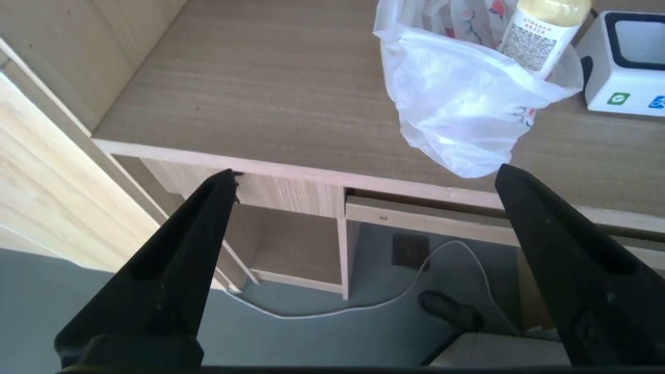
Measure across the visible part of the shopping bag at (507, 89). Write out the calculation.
Real span ≈ 19.4 cm
Edge pixels: (387, 89), (581, 89)
Span in pixels = 581 − 387 = 194 px
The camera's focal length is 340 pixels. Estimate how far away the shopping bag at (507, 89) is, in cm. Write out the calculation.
Distance = focal length × real span ÷ span in pixels = 340 × 19.4 ÷ 194 = 34.0 cm
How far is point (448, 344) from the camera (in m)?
0.917
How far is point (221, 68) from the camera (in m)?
0.479
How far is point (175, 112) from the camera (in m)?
0.436
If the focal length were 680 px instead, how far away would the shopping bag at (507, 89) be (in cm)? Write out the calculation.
Distance = focal length × real span ÷ span in pixels = 680 × 19.4 ÷ 194 = 68.0 cm
